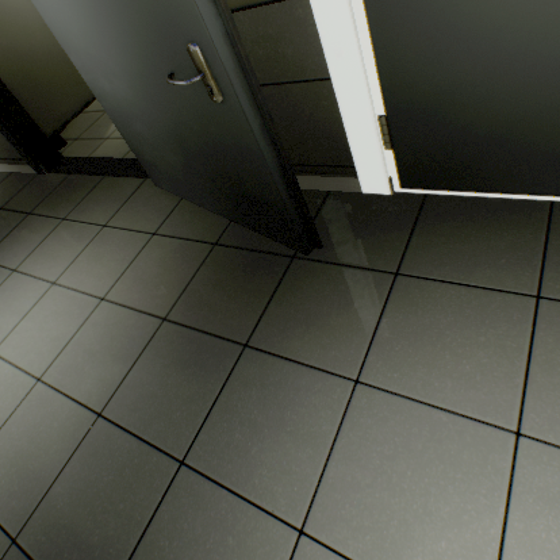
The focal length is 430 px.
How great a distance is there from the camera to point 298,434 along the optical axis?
160cm

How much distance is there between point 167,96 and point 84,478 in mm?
1592

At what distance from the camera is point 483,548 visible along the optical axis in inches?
49.8

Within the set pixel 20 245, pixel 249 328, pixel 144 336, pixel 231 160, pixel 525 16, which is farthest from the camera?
pixel 20 245

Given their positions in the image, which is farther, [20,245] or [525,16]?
[20,245]

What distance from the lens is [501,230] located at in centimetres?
184

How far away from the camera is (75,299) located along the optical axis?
248cm

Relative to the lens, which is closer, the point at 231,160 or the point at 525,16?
the point at 525,16

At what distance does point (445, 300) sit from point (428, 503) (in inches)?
27.5

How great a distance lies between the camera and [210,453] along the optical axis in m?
1.66

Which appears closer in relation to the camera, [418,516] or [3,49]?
[418,516]

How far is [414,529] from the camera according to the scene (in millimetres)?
1335

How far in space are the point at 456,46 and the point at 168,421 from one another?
177 centimetres

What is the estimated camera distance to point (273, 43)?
175cm

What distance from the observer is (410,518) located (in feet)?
4.44

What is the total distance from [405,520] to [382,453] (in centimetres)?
18

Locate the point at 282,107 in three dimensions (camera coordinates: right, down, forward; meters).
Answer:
(0.01, -0.85, 2.02)

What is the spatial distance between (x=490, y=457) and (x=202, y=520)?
3.03ft

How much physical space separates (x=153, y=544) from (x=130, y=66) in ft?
6.08

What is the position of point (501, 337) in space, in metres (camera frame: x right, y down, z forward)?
(0.75, 0.18, 1.58)

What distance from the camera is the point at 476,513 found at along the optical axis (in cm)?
131

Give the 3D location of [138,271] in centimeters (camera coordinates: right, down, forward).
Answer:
(-82, -6, 245)

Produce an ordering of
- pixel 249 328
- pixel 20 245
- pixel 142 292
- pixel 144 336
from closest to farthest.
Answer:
pixel 249 328 < pixel 144 336 < pixel 142 292 < pixel 20 245
